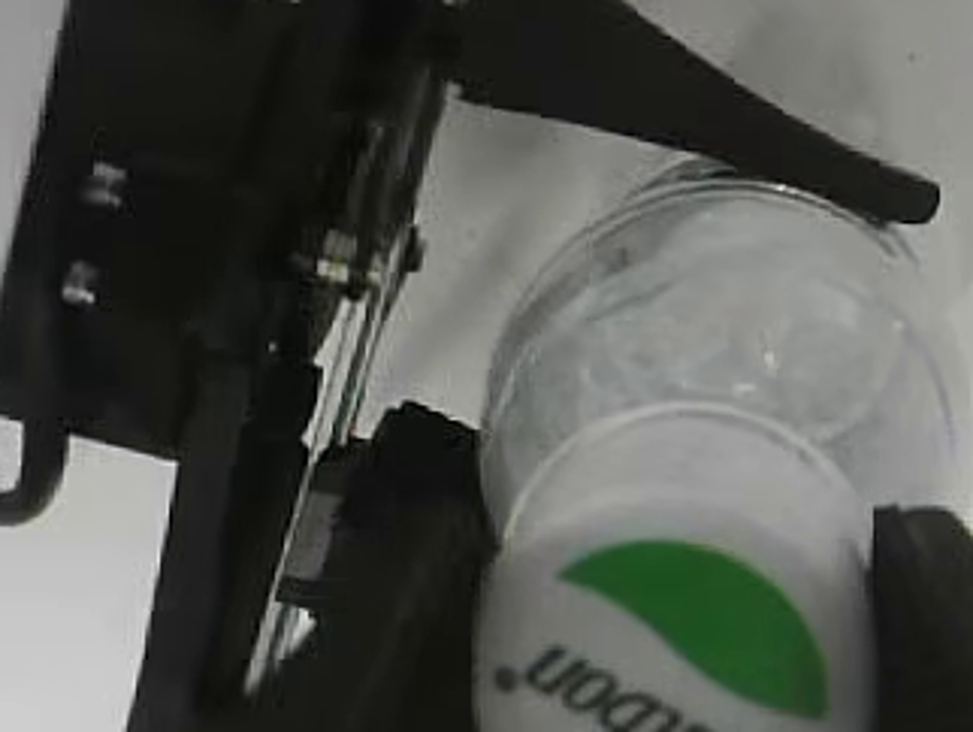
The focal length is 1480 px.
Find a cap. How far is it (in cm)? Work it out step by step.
Pixel: (675, 676)
Opposite edges: (478, 638), (871, 638)
Size in the image = 871 - 478 = 393 px
Actual size: about 2.9 cm
Distance = focal length * actual size / size in the image = 1480 * 2.9 / 393 = 10.9 cm
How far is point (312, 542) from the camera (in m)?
0.21
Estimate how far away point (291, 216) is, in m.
0.18
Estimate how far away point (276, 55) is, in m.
0.18
